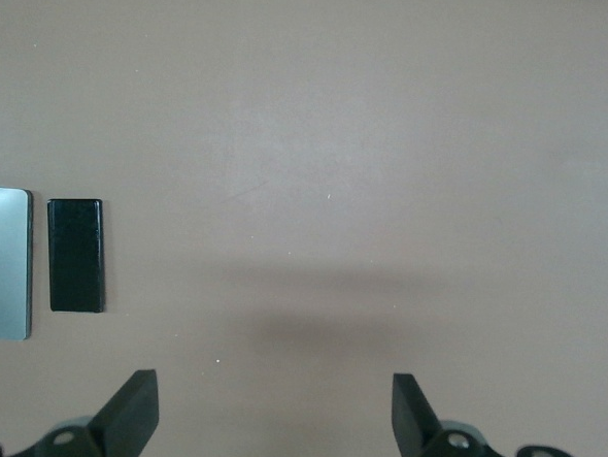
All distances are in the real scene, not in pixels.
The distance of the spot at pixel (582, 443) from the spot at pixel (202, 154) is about 67.3 cm.
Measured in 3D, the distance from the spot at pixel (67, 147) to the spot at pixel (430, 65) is 50.0 cm.
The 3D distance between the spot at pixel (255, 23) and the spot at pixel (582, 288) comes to 57.3 cm.
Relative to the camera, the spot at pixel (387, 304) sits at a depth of 54.9 cm.
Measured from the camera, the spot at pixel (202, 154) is 54.0 cm away.
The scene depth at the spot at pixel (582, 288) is 54.5 cm.
